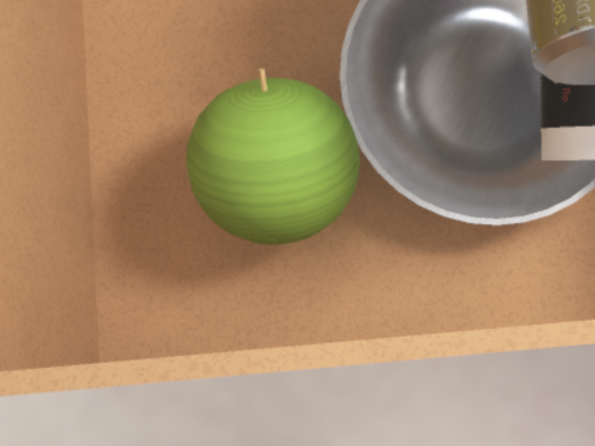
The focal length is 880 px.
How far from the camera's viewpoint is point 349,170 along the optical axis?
407 millimetres

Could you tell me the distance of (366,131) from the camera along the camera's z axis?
1.456 ft

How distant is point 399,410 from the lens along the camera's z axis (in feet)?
1.48

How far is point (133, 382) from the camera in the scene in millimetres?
291

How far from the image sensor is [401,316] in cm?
45.4

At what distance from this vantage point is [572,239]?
45.5 cm

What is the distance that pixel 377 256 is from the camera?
1.508 ft

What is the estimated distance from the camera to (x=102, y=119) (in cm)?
47.9

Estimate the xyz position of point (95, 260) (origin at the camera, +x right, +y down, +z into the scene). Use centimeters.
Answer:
(-10.4, 1.9, 46.8)

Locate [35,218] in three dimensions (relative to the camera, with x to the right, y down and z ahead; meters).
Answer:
(-0.110, -0.002, 0.386)

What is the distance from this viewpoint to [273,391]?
456 millimetres

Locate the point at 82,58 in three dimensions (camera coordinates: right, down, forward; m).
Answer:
(-0.112, -0.087, 0.480)
